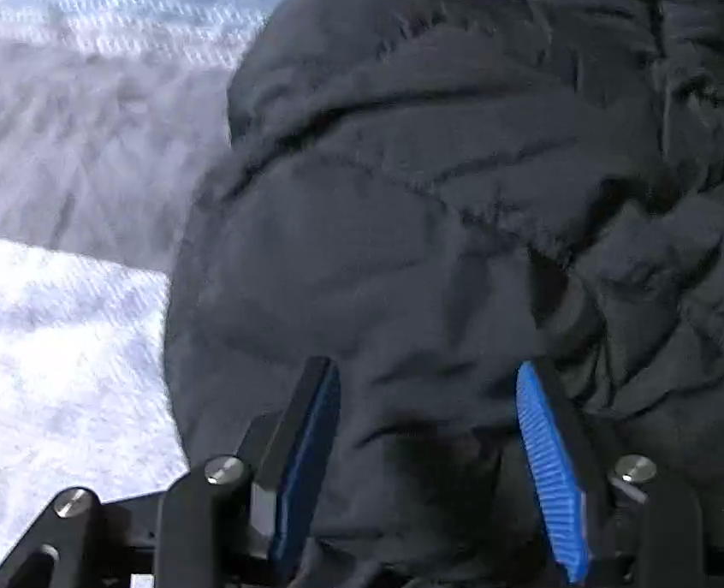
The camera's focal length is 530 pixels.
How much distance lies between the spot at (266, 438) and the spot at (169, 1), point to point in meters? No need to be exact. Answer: 0.36 m
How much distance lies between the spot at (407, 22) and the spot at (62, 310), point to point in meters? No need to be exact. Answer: 0.20 m
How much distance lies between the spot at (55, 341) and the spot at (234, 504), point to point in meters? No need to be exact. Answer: 0.18 m
